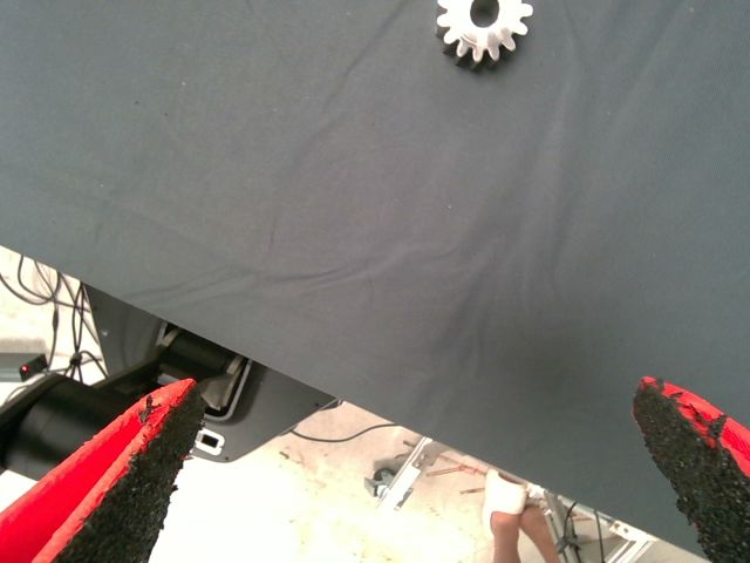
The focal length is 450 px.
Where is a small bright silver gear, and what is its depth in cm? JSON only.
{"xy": [481, 40], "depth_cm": 25.7}
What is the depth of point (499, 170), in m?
0.298
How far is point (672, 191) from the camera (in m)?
0.294
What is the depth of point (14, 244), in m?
0.321
